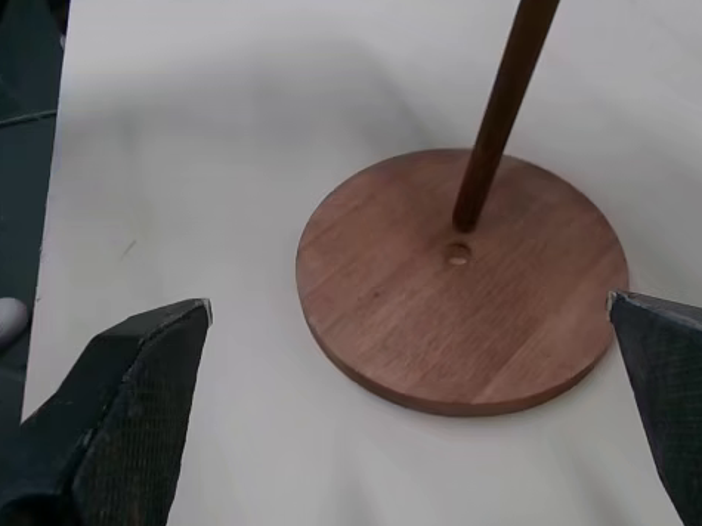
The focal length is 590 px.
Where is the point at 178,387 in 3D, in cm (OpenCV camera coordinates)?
(-2.5, 1.8, 8.5)

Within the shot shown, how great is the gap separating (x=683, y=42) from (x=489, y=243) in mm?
218

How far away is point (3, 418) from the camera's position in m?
0.368

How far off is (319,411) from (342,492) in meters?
0.031

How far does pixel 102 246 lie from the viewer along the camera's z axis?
278mm

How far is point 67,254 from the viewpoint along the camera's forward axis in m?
0.276

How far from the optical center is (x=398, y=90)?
340 millimetres

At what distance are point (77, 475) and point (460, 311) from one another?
7.36 inches

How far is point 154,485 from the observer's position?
2.95 inches

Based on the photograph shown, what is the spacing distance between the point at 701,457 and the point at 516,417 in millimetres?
137

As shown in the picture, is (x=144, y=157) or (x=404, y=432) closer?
(x=404, y=432)

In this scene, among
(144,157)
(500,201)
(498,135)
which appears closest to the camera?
(498,135)

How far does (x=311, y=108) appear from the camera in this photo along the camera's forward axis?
1.096 ft

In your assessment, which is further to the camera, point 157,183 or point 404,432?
point 157,183

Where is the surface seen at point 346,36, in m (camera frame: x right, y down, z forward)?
(-0.003, -0.150, 0.383)

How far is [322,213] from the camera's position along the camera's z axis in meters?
0.268

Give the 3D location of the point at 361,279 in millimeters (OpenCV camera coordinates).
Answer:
(4, 7, 243)

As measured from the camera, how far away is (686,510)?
7.8 centimetres

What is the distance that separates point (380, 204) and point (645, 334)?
18.4 centimetres

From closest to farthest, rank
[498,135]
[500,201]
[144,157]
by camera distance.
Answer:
[498,135]
[500,201]
[144,157]

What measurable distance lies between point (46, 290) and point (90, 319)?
32mm

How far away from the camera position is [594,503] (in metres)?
0.187
